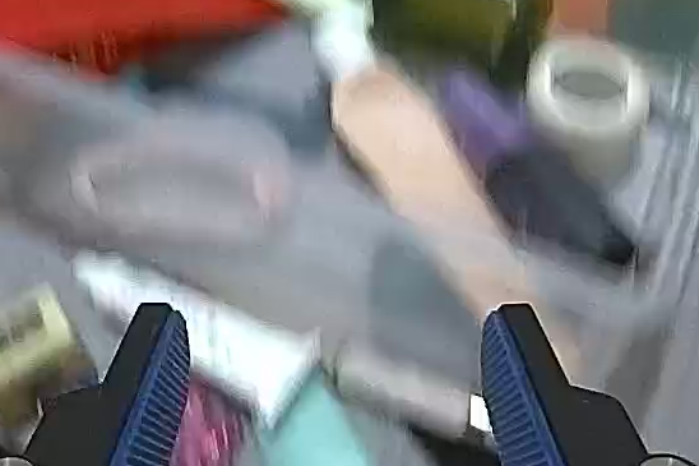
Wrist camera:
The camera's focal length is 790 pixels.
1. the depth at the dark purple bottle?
Approx. 215 millimeters.
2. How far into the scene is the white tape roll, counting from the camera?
Approx. 240 millimeters.
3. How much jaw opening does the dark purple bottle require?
Approx. 25 millimeters.
